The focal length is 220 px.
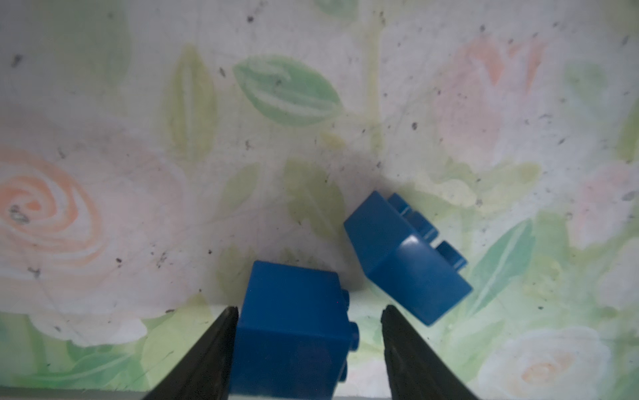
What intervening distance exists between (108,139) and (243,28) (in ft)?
0.197

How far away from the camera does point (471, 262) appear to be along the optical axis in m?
0.107

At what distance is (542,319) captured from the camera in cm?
12.2

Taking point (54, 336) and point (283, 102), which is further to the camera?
point (54, 336)

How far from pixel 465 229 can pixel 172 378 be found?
4.66 inches

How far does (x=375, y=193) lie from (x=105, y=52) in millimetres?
102

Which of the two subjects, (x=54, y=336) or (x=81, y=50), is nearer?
(x=81, y=50)

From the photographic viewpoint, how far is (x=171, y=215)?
0.296ft

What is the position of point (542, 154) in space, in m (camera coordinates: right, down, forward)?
(0.094, -0.015, 0.091)

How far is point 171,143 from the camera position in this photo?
0.267ft

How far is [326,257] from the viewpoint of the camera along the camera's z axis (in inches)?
3.97

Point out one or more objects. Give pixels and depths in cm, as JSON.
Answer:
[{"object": "blue brick", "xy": [290, 294], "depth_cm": 8.6}]

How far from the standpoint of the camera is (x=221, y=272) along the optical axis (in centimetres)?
10.0

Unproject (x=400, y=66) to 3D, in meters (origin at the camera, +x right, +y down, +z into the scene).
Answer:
(0.031, -0.041, 0.078)

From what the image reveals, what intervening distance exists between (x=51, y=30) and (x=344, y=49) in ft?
0.299

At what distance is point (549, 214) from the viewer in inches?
3.97

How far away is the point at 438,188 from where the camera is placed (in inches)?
3.68
